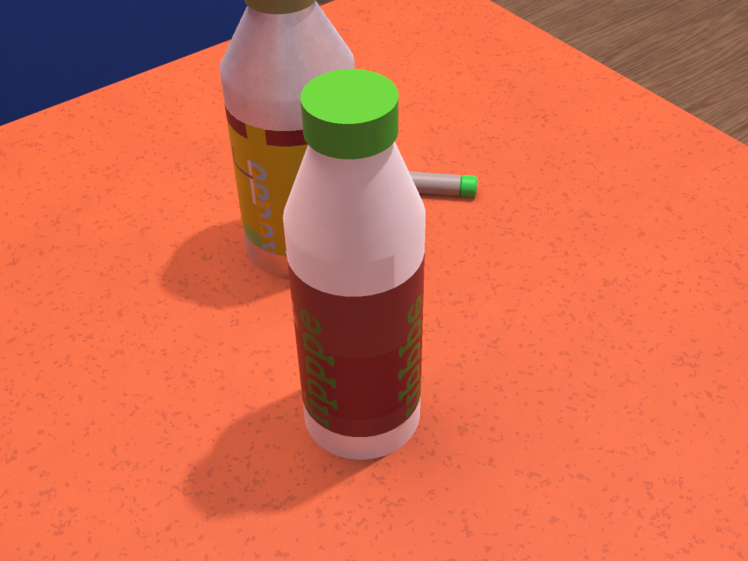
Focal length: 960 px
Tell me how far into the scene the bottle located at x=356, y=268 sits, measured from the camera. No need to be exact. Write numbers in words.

thirty-one centimetres

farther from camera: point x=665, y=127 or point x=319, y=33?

point x=665, y=127

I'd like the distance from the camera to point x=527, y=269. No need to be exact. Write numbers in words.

forty-six centimetres

